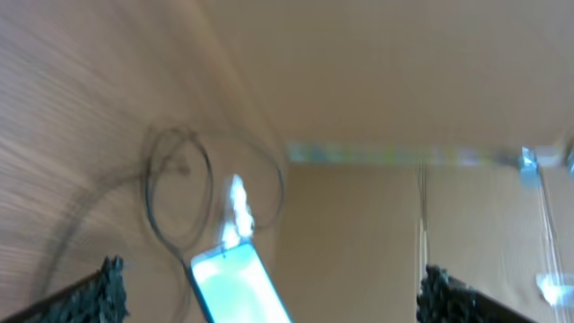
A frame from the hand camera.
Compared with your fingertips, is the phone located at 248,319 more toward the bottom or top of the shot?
Bottom
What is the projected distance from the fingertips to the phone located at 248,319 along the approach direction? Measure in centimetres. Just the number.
11.5
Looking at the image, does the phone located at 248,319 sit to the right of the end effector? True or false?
False
